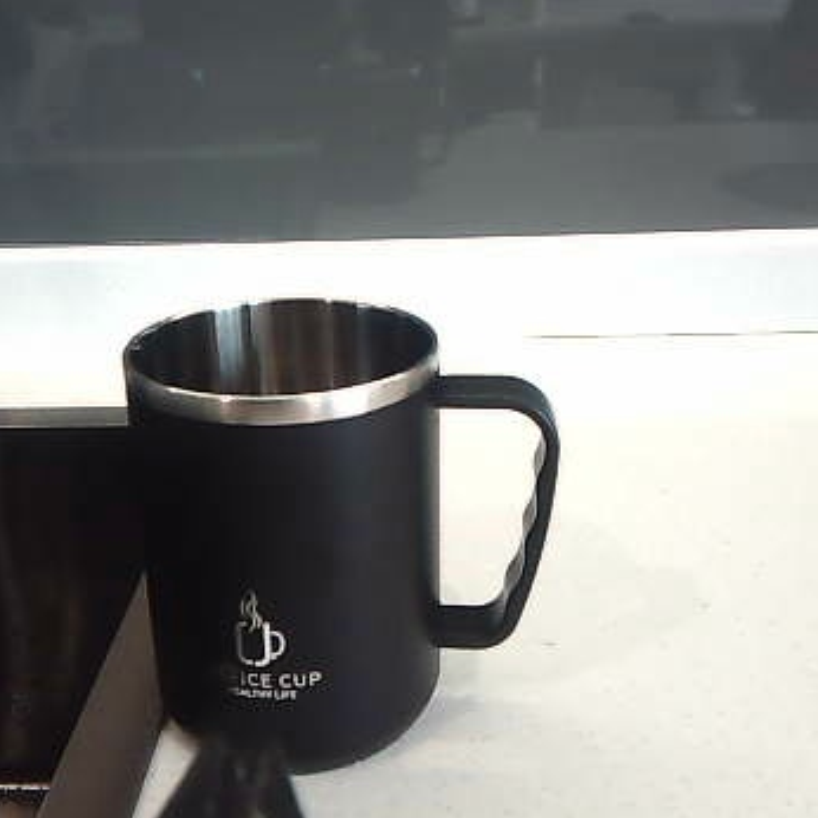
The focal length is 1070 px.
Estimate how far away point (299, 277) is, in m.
0.61
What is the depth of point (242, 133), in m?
0.61
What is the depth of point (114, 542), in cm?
51.3
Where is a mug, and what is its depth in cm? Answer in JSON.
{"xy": [282, 417], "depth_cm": 25.2}
